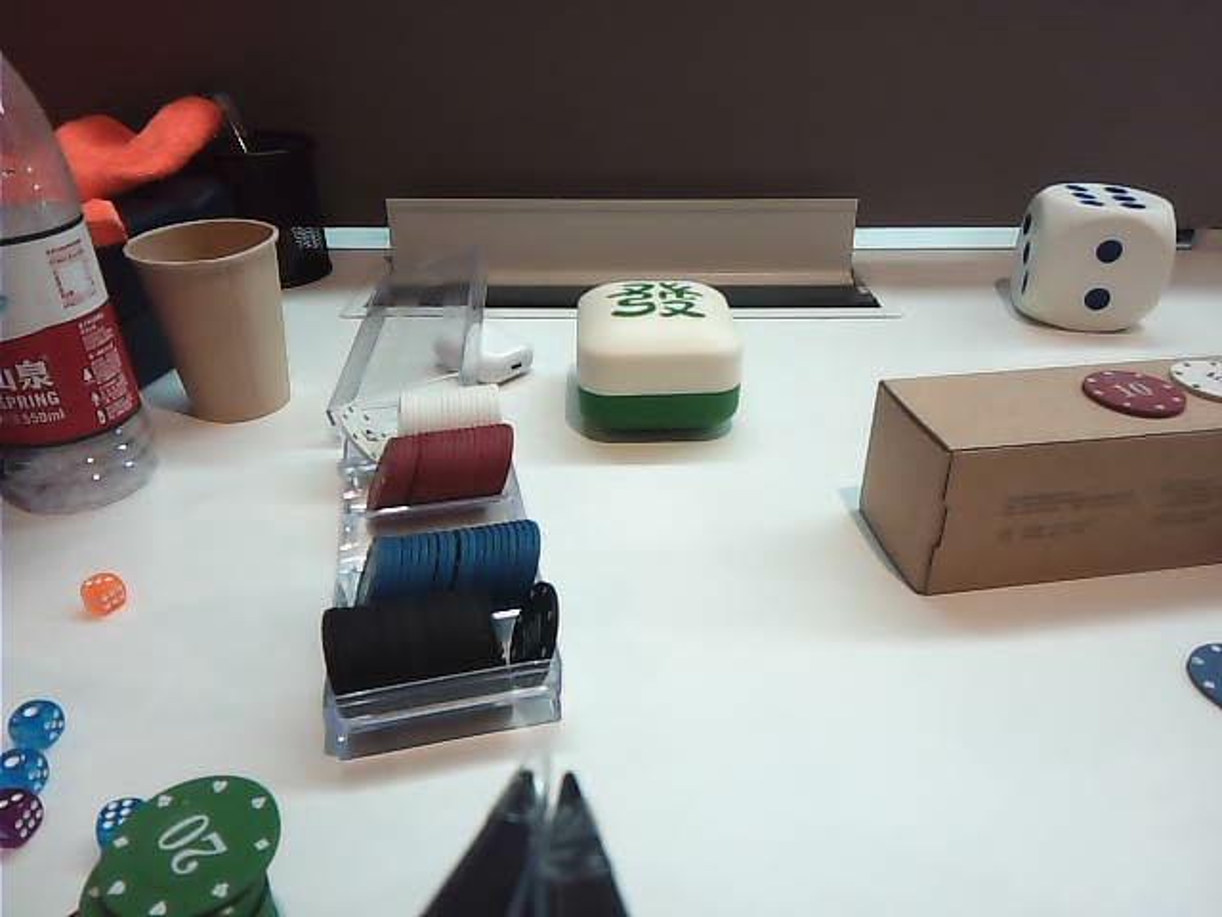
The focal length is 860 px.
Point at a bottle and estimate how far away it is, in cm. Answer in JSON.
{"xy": [73, 421], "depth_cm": 38.3}
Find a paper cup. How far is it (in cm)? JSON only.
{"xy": [210, 277], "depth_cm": 43.1}
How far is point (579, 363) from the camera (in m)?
0.447
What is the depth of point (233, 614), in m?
0.344
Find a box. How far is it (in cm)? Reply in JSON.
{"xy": [1003, 478], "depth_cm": 33.0}
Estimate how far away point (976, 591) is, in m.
0.354
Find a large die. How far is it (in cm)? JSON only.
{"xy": [1096, 243], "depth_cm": 55.9}
